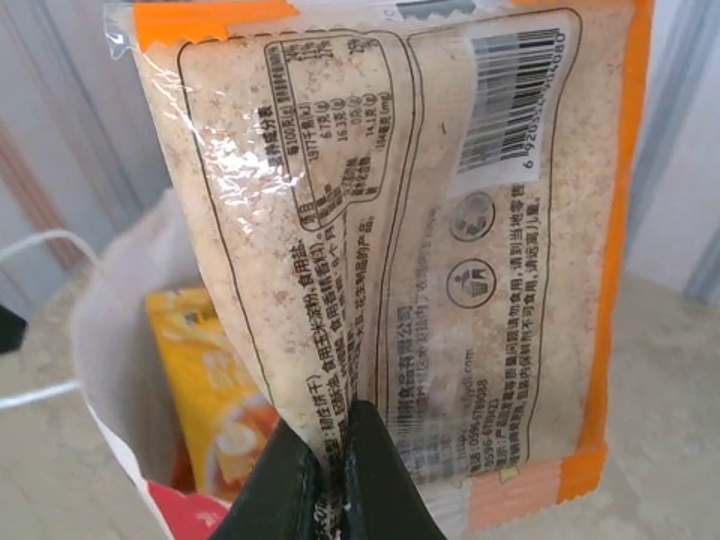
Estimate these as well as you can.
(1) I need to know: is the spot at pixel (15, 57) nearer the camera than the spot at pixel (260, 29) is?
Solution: nope
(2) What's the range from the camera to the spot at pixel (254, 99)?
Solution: 0.066 metres
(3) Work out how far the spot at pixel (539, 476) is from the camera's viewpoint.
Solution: 0.129 metres
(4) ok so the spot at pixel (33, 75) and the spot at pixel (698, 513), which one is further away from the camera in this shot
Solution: the spot at pixel (33, 75)
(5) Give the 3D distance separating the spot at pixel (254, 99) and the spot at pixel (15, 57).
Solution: 0.648 metres
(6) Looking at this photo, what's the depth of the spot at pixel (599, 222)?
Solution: 0.108 metres
